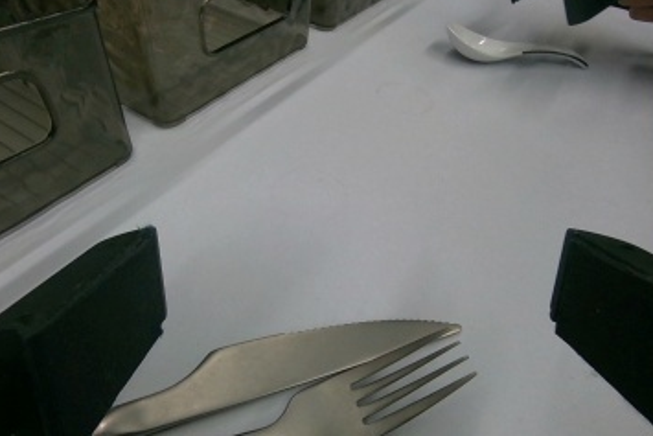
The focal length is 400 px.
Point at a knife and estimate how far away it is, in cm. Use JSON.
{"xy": [258, 367], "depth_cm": 14.4}
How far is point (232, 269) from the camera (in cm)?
17.2
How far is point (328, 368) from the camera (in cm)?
14.6
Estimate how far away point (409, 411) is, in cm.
14.0
